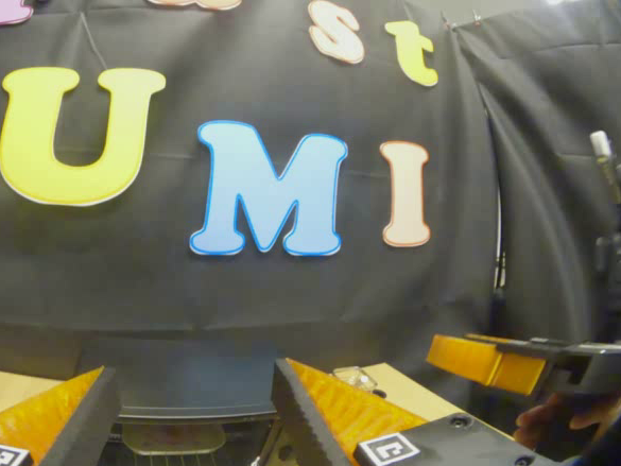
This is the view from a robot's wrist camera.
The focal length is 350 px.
Looking at the spot at pixel (313,251) and the spot at pixel (153,390), the camera sits closer to the spot at pixel (153,390).
The distance of the spot at pixel (47,121) from the spot at pixel (253,34) is about 536mm.
Depth comparison of the spot at pixel (47,121) and the spot at pixel (325,281): the farther is the spot at pixel (325,281).
The estimated depth of the spot at pixel (89,220) from the camera is 546mm.
The spot at pixel (253,34) lies at roughly 692mm from the camera.
The camera is separated from the spot at pixel (244,148) by 685mm.
The segment joining the spot at pixel (89,220) and the spot at pixel (244,148) has a length of 362mm.
A straight line from the spot at pixel (313,251) to the spot at pixel (325,281) would be 93mm long.
